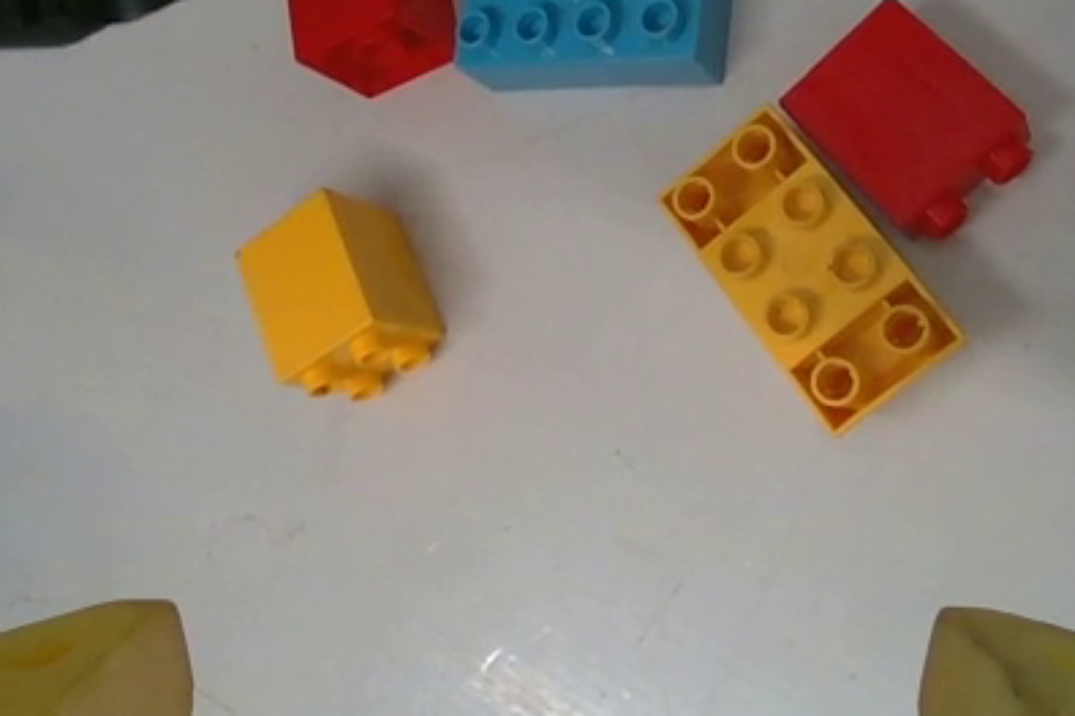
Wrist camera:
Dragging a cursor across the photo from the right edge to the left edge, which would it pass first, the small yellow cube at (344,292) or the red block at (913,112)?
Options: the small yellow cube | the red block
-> the red block
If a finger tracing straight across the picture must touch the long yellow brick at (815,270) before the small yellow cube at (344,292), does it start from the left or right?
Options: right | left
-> right
